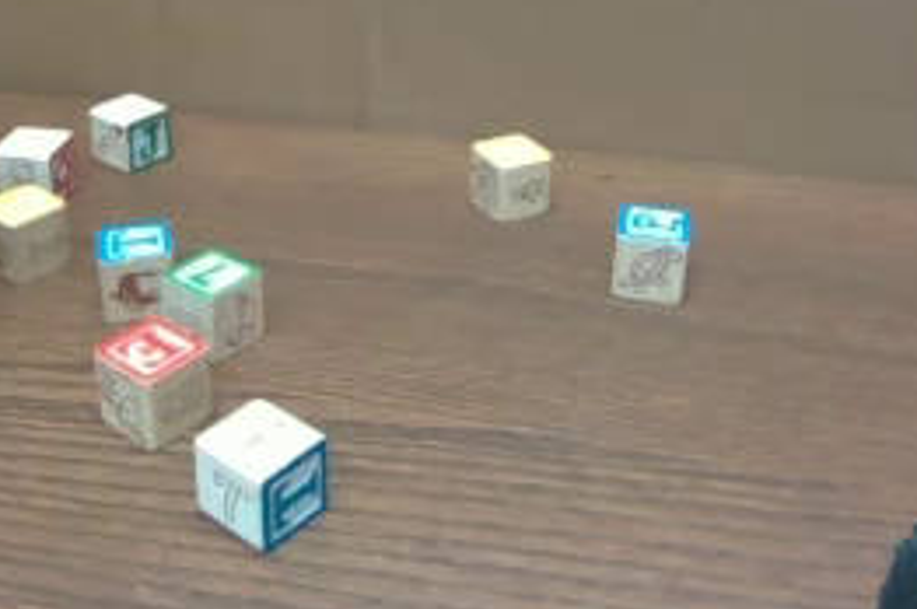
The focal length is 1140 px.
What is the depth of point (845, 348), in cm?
45.1
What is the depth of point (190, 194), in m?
0.58
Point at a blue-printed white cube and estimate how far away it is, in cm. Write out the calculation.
Location: (264, 456)
Opposite edges: (216, 425), (310, 519)
Size in the image = √((310 − 216)² + (519 − 425)²) = 133 px
Physical size ≈ 4.2 cm
Depth = focal length × physical size / size in the image = 1140 × 4.2 / 133 = 36.0 cm
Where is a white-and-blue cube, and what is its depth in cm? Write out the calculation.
Location: (652, 225)
Opposite edges: (648, 298), (657, 208)
Size in the image = √((657 − 648)² + (298 − 208)²) = 90 px
Physical size ≈ 3.8 cm
Depth = focal length × physical size / size in the image = 1140 × 3.8 / 90 = 48.1 cm
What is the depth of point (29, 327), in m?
0.47
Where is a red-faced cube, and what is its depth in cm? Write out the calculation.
Location: (155, 369)
Opposite edges: (145, 320), (163, 444)
Size in the image = √((163 − 145)² + (444 − 320)²) = 125 px
Physical size ≈ 4.5 cm
Depth = focal length × physical size / size in the image = 1140 × 4.5 / 125 = 41.0 cm
